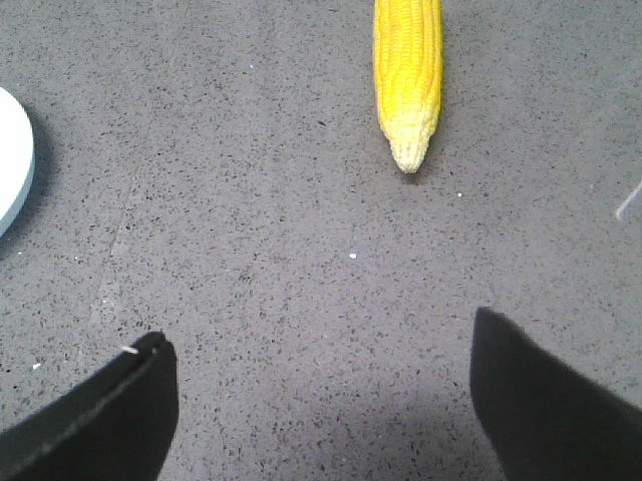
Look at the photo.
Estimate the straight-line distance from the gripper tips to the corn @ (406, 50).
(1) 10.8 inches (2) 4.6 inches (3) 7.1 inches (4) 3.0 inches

1

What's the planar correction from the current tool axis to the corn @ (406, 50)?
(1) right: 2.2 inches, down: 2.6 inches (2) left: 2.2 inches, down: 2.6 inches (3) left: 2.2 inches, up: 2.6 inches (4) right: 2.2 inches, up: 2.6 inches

4

